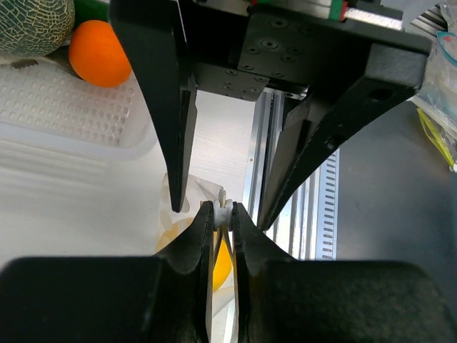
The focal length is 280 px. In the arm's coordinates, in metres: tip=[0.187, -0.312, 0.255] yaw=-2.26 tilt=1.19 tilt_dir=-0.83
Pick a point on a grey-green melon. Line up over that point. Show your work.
Grey-green melon: pixel (32, 24)
Going straight down, the gripper lands at: (226, 210)
Offset right in the picture ≈ -0.161 m
Offset up in the picture ≈ 0.194 m
Picture right, in the arm's axes = (cos(yaw), sin(yaw)) = (cos(-2.26), sin(-2.26)) = (-0.636, -0.772)
Picture up, in the arm's axes = (-sin(yaw), cos(yaw)) = (0.772, -0.636)
Move = offset right × picture right + offset up × picture up = -0.161 × (-0.636, -0.772) + 0.194 × (0.772, -0.636) = (0.252, 0.001) m
Goal = tip + move = (0.187, -0.312) + (0.252, 0.001) = (0.439, -0.311) m
Distance to move = √(0.252² + 0.001²) = 0.252 m
Lined up before the move (within 0.02 m)? 0.252 ≥ 0.02, so no
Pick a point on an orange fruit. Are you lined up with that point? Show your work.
Orange fruit: pixel (96, 52)
Going straight down, the gripper lands at: (226, 210)
Offset right in the picture ≈ -0.106 m
Offset up in the picture ≈ 0.201 m
Picture right, in the arm's axes = (cos(yaw), sin(yaw)) = (cos(-2.26), sin(-2.26)) = (-0.636, -0.772)
Picture up, in the arm's axes = (-sin(yaw), cos(yaw)) = (0.772, -0.636)
Move = offset right × picture right + offset up × picture up = -0.106 × (-0.636, -0.772) + 0.201 × (0.772, -0.636) = (0.223, -0.046) m
Goal = tip + move = (0.187, -0.312) + (0.223, -0.046) = (0.410, -0.358) m
Distance to move = √(0.223² + (-0.046)²) = 0.228 m
Lined up (within 0.02 m)? 0.228 ≥ 0.02, so no
